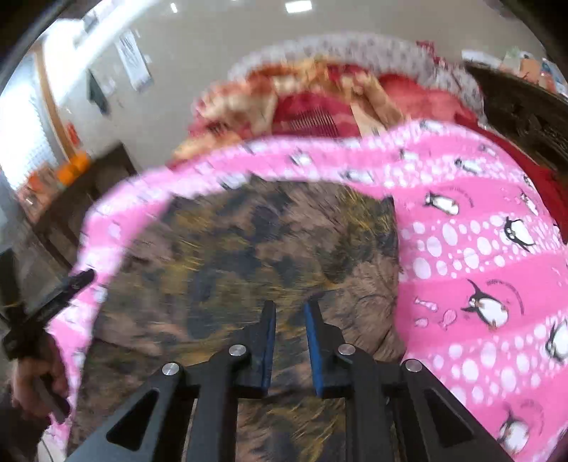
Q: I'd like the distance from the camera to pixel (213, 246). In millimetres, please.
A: about 249mm
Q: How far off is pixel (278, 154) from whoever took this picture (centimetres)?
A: about 37.3cm
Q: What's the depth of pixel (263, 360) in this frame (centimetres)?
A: about 7.4cm
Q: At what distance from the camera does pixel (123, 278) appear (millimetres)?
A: about 280mm
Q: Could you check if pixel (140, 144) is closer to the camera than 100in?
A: yes
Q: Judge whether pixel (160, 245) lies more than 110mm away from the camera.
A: yes
